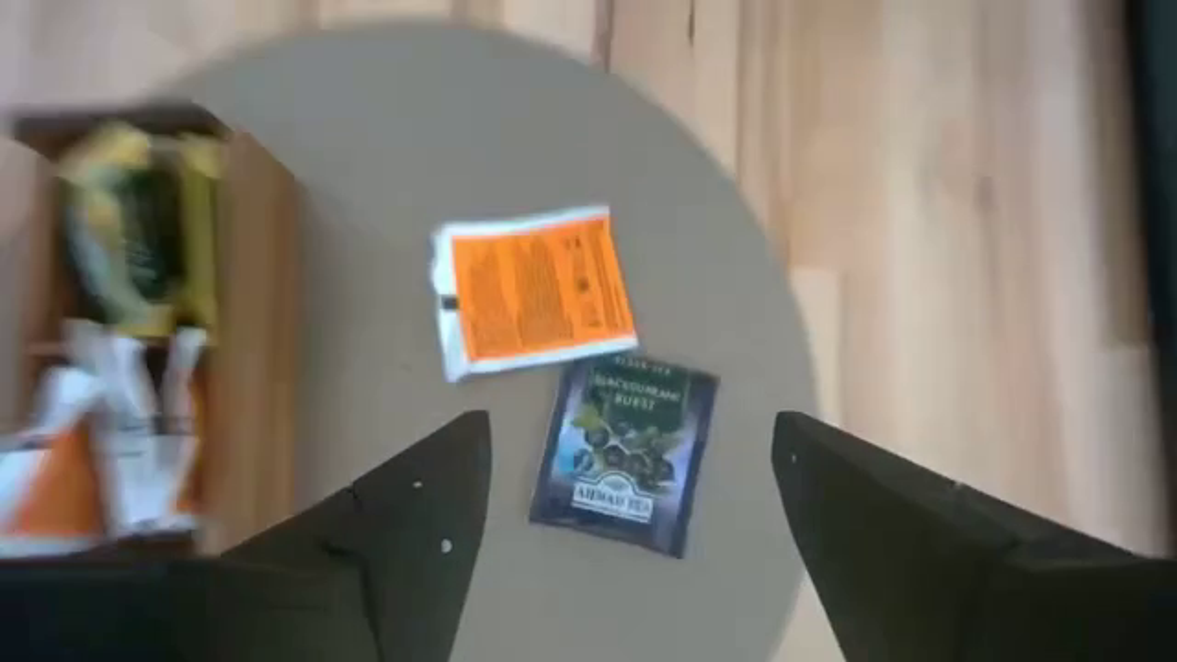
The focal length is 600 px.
What width must the gripper clear to close on the dark blue tea packet in m? Reply in plain English. 0.062 meters wide.
